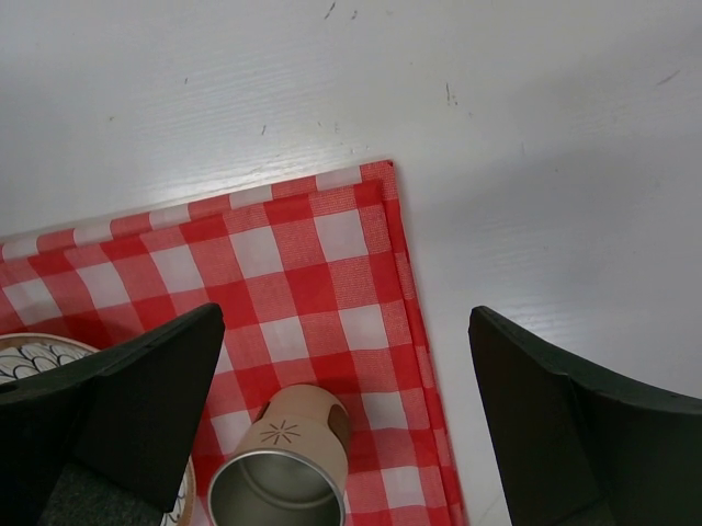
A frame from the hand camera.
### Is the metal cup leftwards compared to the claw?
yes

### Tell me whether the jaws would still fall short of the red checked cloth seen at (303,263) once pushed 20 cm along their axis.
no

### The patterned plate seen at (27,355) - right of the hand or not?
no

